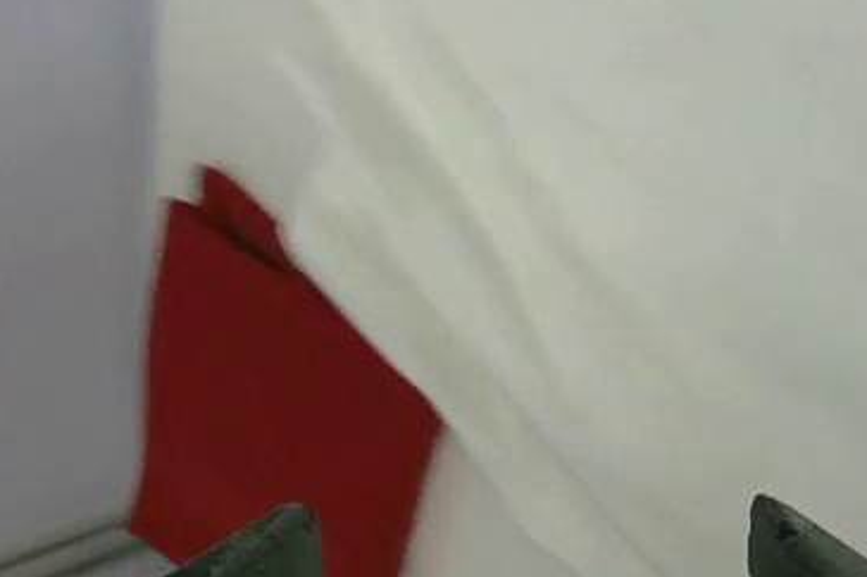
Ignoring sideways offset, the red shirt seen at (263,432) is ahead of the fingertips along the tool axis by 23 cm.
The distance separating the white cloth seen at (775,191) from the fingertips is 20 cm.
The lateral move that lines the hand up with the red shirt seen at (263,432) is 14 cm left.
